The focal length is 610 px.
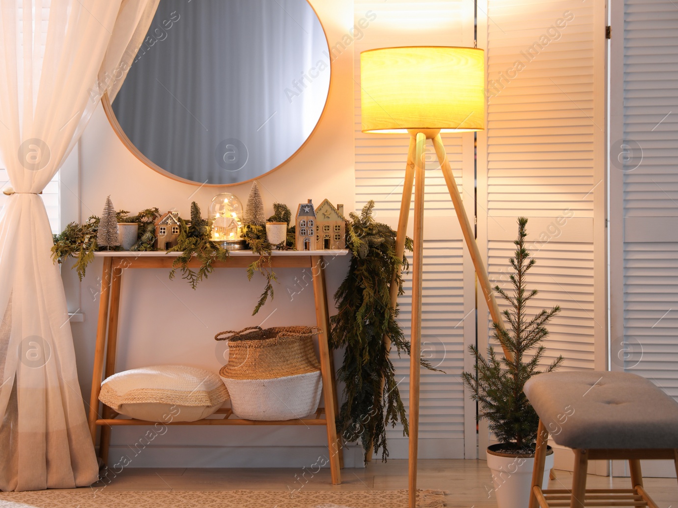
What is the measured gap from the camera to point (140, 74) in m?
2.43

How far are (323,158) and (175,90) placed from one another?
65 cm

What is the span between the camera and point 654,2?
2341 mm

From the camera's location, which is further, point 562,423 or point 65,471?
point 65,471

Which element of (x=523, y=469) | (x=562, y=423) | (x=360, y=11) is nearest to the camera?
(x=562, y=423)

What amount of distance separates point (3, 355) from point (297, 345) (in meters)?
1.10

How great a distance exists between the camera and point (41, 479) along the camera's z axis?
220cm

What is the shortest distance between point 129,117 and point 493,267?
1590 mm

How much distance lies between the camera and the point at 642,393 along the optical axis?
5.12 feet

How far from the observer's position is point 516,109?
244 cm

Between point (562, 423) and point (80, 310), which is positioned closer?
point (562, 423)

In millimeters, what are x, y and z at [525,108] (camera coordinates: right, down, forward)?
(742, -579, 2432)

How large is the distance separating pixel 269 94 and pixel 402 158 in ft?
1.94

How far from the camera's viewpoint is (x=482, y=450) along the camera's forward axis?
252 cm

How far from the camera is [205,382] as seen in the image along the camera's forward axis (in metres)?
2.25

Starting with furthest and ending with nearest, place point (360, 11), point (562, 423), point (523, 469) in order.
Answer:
point (360, 11) > point (523, 469) > point (562, 423)

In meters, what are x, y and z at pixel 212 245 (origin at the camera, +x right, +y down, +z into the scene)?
(-0.46, -0.03, 2.19)

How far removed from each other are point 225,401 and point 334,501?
1.95 ft

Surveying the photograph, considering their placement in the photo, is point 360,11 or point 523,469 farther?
point 360,11

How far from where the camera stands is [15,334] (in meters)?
2.25

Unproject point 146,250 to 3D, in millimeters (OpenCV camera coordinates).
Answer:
(-719, -15, 2258)

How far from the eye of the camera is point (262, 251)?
217 centimetres

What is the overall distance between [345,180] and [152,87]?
0.86 m
